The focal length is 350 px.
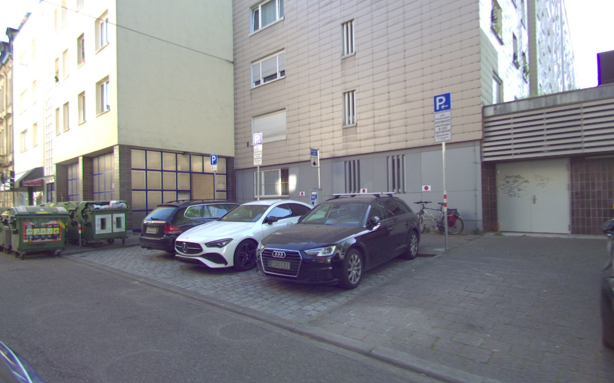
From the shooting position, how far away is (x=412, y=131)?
12218 millimetres

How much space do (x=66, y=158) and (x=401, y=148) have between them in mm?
17135

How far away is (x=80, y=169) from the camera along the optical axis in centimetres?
1834

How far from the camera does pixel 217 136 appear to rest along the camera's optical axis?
1768 centimetres

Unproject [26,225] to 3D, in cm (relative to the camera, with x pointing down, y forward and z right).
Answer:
(89, 920, -768)

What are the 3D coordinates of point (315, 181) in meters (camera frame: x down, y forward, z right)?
(-0.41, 15.05, 0.36)

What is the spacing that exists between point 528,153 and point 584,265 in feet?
17.7

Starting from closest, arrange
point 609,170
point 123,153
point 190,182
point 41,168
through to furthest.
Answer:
1. point 609,170
2. point 123,153
3. point 190,182
4. point 41,168

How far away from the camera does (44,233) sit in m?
9.53

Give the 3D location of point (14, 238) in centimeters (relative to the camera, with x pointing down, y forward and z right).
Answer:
(128, 940, -820)

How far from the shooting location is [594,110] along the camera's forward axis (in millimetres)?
9312

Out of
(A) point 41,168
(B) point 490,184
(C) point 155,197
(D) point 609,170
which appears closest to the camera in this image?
(D) point 609,170

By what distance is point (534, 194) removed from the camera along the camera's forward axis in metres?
10.9

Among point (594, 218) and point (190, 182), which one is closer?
point (594, 218)

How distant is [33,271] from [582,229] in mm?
14277

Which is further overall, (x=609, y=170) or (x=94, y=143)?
(x=94, y=143)

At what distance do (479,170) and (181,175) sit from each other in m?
12.6

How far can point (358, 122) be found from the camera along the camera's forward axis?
44.5ft

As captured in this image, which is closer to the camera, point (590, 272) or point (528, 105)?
point (590, 272)

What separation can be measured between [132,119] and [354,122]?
9.26 m

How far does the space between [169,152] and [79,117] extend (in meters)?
5.39

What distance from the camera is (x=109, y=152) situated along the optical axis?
1531cm

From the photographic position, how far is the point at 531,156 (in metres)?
10.2
